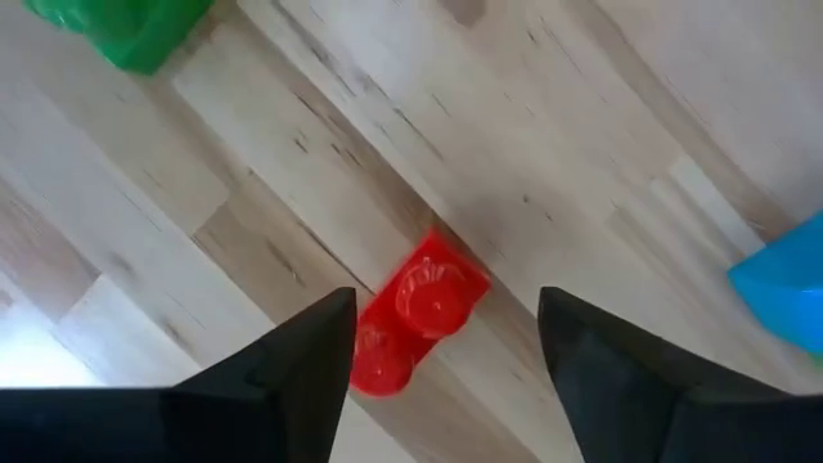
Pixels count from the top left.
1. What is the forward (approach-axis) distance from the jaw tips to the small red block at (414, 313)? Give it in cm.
2.6 cm
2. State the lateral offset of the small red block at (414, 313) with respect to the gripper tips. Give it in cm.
1.0 cm left
